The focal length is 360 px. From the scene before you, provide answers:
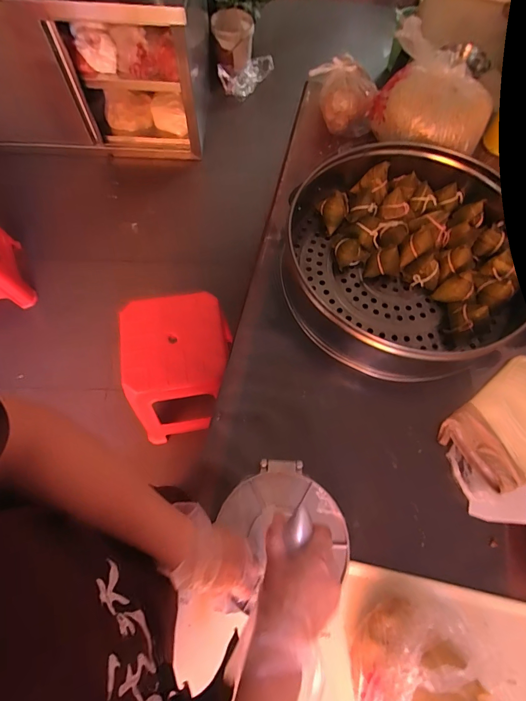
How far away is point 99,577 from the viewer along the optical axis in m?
0.271

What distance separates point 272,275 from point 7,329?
1.326 meters

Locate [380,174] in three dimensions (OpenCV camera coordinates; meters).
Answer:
(0.235, -0.352, 0.717)

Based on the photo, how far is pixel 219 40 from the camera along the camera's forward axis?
6.000ft

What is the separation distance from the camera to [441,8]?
107.4 cm

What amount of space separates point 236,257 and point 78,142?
101.5 cm

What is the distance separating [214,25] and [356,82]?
1.561 m

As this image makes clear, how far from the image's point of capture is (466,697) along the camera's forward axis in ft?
1.418

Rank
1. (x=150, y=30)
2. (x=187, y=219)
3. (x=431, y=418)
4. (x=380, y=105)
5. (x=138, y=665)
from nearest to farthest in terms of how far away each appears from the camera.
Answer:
(x=138, y=665) < (x=431, y=418) < (x=380, y=105) < (x=150, y=30) < (x=187, y=219)

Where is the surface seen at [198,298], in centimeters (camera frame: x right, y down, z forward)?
(-18.5, -14.8, 102.2)

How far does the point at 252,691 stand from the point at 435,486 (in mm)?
406

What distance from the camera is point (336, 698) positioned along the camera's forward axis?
18.36 inches

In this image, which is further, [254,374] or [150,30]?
[150,30]

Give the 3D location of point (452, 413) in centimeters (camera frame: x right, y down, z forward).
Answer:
(31.9, 10.6, 60.2)

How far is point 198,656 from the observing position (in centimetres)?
47.0

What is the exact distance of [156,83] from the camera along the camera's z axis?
1.608 metres

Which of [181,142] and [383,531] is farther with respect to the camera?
[181,142]

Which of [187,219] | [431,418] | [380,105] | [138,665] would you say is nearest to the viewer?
[138,665]

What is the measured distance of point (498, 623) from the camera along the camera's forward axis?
1.647 ft

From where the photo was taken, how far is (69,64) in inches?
60.83

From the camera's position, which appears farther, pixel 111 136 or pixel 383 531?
pixel 111 136

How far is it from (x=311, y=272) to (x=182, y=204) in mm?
1308

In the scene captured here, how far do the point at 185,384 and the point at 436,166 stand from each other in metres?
0.752
